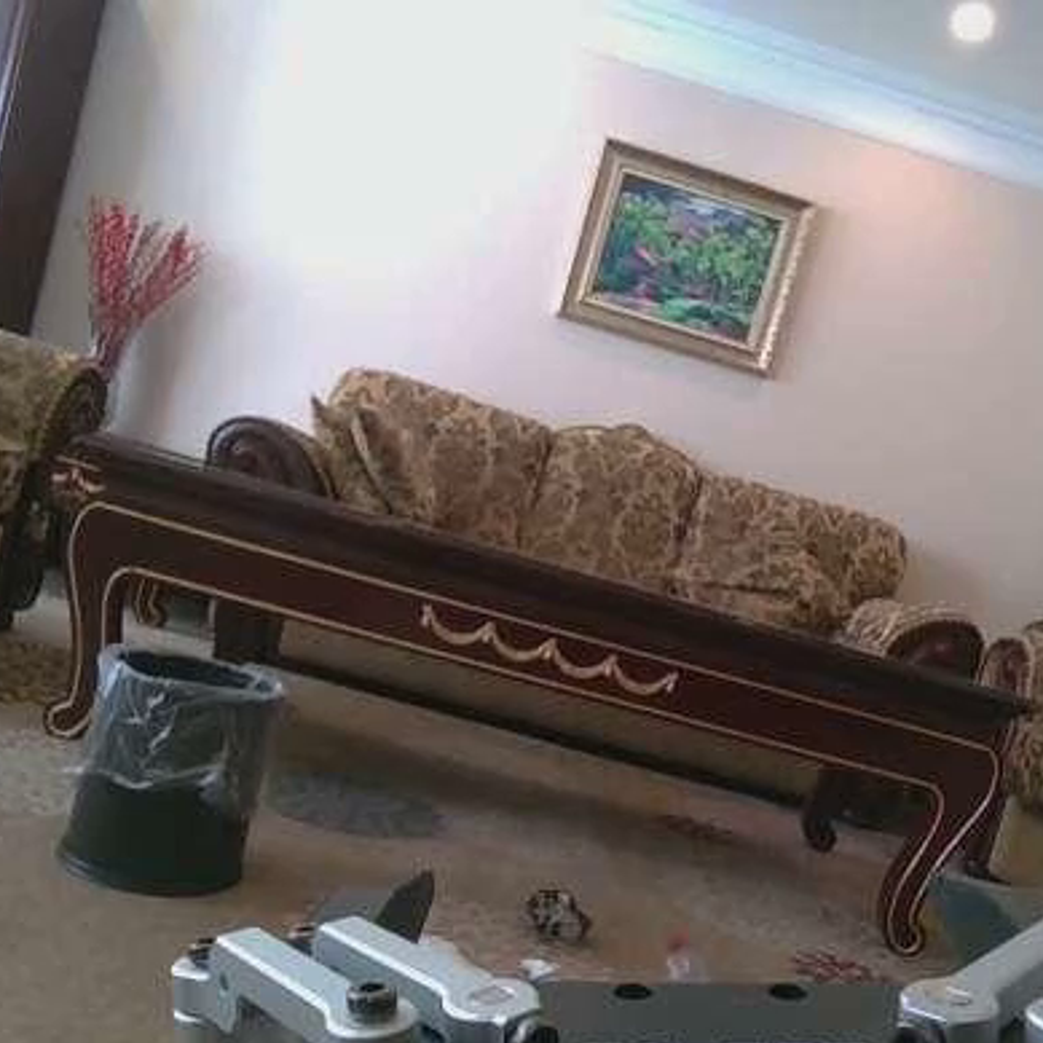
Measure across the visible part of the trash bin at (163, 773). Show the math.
Physical size: about 19.7 cm
Opposite edges: (87, 757), (255, 793)
Apparent size = sqrt((255 - 87)^2 + (793 - 757)^2) = 172 px
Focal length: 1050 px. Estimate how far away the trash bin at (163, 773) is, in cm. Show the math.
Distance from the camera = focal length * physical size / apparent size = 1050 * 19.7 / 172 = 120.3 cm
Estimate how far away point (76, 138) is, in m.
3.595
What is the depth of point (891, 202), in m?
3.775
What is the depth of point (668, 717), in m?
1.825
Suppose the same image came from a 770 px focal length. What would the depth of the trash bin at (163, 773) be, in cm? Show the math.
Distance from the camera = focal length * physical size / apparent size = 770 * 19.7 / 172 = 88.2 cm
